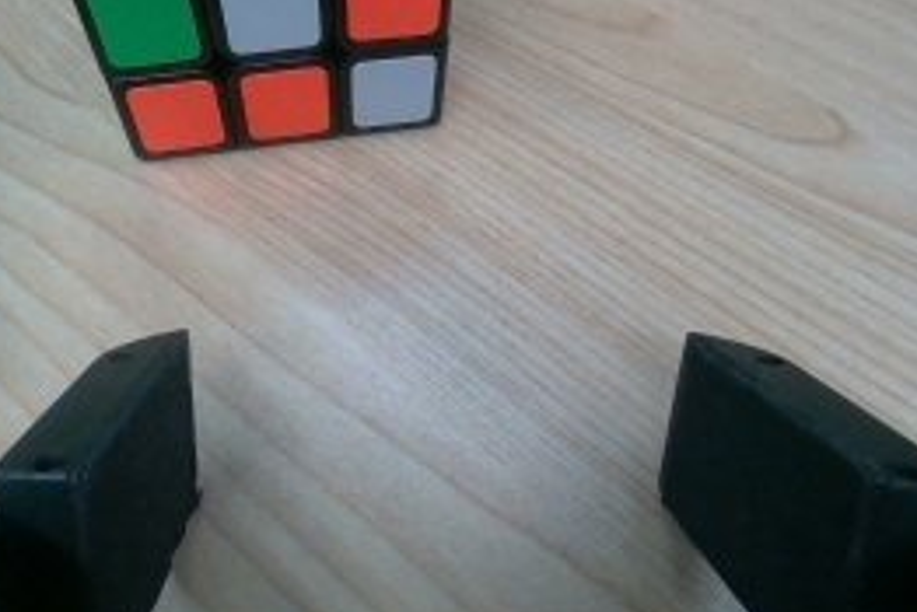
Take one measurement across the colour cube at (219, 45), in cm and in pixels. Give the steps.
True span ≈ 5.5 cm
Endpoints: (92, 45), (446, 45)
Span in the image = 446 - 92 = 354 px
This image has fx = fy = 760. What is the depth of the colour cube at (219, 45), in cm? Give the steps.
Distance from the camera = focal length · true span / span in the image = 760 · 5.5 / 354 = 11.8 cm
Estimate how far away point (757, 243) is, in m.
0.125
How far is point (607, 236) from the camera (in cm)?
12.6
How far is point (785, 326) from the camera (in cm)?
11.7
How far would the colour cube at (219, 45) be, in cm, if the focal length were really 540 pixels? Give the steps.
Distance from the camera = focal length · true span / span in the image = 540 · 5.5 / 354 = 8.4 cm
